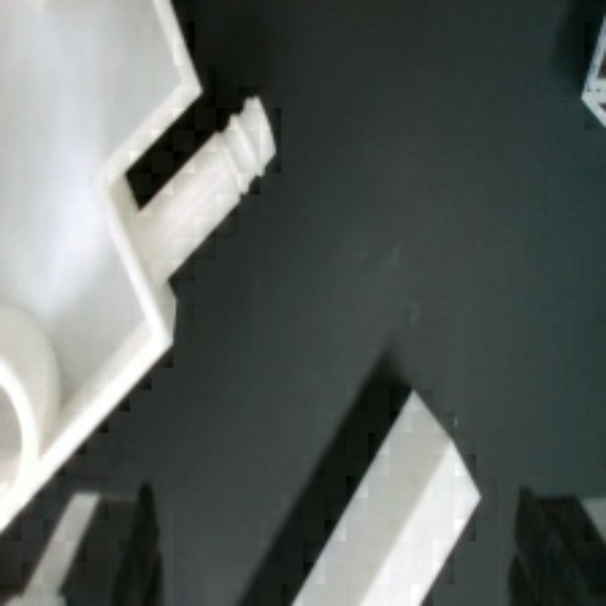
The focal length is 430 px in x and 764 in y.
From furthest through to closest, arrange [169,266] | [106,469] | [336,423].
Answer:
[336,423], [106,469], [169,266]

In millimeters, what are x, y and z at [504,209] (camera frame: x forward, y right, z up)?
(190, 87, 22)

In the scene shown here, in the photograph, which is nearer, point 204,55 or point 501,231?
point 204,55

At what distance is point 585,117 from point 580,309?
52 millimetres

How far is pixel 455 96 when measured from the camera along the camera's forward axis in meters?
0.177

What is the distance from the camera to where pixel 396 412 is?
191 mm

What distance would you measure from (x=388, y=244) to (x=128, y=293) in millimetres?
102

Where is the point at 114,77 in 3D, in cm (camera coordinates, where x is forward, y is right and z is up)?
(14.4, -6.4, 4.2)

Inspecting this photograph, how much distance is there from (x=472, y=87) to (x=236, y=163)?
0.102 metres

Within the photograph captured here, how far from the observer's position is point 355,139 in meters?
0.169

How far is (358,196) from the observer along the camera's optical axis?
0.172 metres

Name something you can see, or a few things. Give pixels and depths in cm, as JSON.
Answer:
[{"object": "ribbed peg", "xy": [217, 169], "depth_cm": 14.1}, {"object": "white panel", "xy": [82, 217], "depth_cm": 14.7}, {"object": "square bar", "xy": [412, 515], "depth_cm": 16.3}]

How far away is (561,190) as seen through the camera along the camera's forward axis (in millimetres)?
196

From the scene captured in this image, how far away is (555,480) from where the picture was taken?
21.9cm

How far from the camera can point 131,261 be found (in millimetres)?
127

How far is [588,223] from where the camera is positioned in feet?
0.665

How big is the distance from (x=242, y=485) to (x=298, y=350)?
40 millimetres
